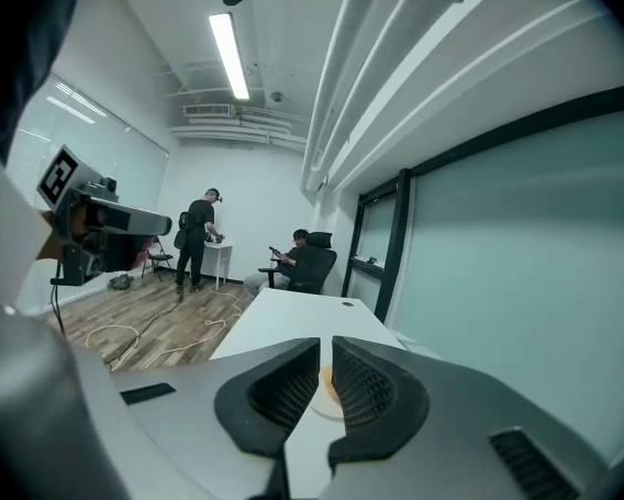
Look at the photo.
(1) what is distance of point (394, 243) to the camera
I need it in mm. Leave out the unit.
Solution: 1200
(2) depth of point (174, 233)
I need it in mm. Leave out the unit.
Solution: 2784
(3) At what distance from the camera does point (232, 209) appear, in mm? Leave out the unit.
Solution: 2956
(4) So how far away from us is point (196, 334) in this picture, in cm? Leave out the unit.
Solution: 139.2
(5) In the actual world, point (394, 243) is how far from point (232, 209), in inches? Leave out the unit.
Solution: 112.5
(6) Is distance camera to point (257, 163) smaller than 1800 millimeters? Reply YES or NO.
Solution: NO.
